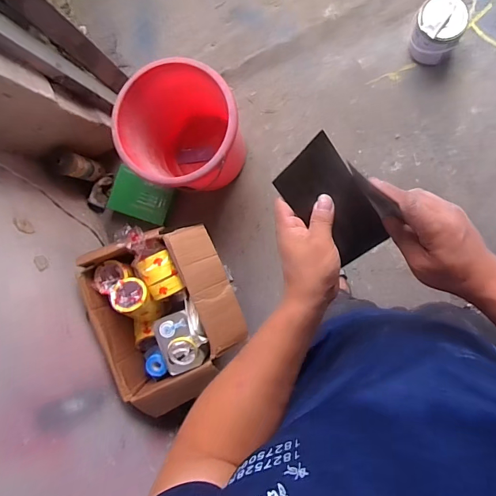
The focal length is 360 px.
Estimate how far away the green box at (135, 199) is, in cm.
135.2
